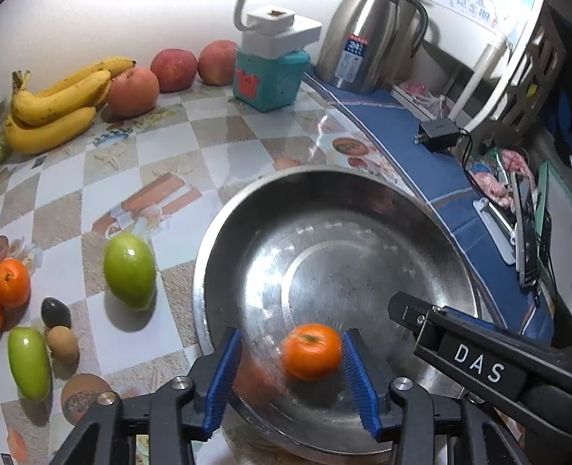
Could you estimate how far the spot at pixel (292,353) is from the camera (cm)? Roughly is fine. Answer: 14 cm
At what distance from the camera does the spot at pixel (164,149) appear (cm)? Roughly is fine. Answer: 25 cm
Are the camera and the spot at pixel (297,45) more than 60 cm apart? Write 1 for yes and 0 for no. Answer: 0
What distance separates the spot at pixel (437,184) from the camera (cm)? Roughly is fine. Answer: 32 cm
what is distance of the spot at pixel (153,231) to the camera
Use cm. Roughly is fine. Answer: 19 cm
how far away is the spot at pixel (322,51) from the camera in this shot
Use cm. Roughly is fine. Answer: 42 cm
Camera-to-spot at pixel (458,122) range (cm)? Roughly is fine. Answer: 54 cm
